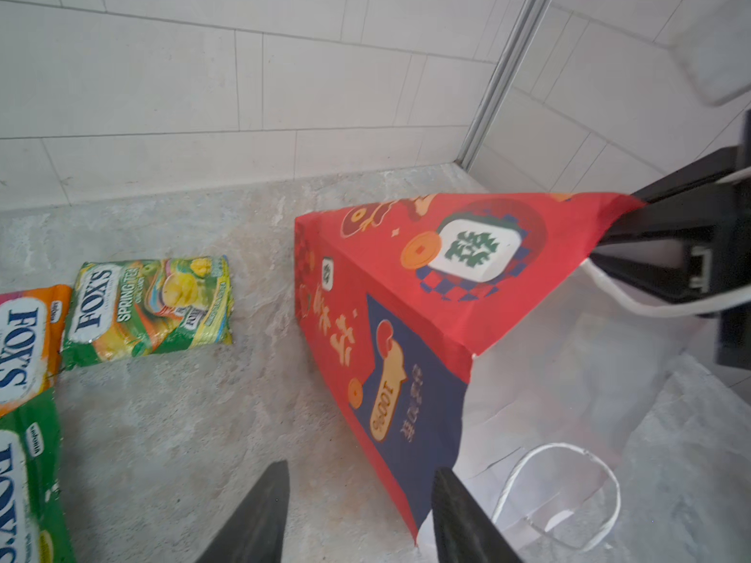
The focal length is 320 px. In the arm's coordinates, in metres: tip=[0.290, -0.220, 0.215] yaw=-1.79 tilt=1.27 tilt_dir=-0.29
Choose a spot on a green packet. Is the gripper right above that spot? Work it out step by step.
Green packet: at (146, 307)
Spot straight below the gripper: below the picture
Error right in the picture: about -0.168 m
Error up in the picture: about 0.172 m
Picture right, in the arm's axes = (cos(yaw), sin(yaw)) = (cos(-1.79), sin(-1.79)) = (-0.217, -0.976)
Picture up, in the arm's axes = (-sin(yaw), cos(yaw)) = (0.976, -0.217)
Move = error right * picture right + error up * picture up = -0.168 * (-0.217, -0.976) + 0.172 * (0.976, -0.217) = (0.204, 0.127) m
Target = tip + move = (0.290, -0.220) + (0.204, 0.127) = (0.494, -0.093) m
Distance to move = sqrt(0.204^2 + 0.127^2) = 0.240 m
Lined up (within 0.02 m)? 0.240 >= 0.02, so no
